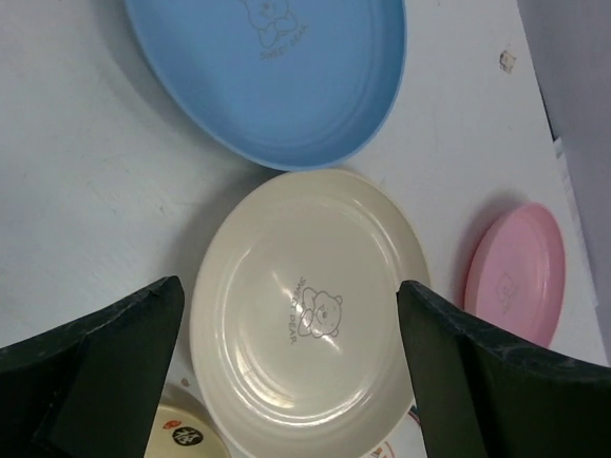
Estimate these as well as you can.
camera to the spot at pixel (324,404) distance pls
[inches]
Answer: Roughly 11.6 in
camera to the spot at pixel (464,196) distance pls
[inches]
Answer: Roughly 16.2 in
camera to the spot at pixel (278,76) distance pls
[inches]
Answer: Roughly 10.7 in
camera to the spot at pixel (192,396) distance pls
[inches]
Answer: Roughly 9.9 in
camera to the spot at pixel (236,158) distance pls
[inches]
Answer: Roughly 10.2 in
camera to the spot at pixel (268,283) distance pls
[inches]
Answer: Roughly 10.7 in
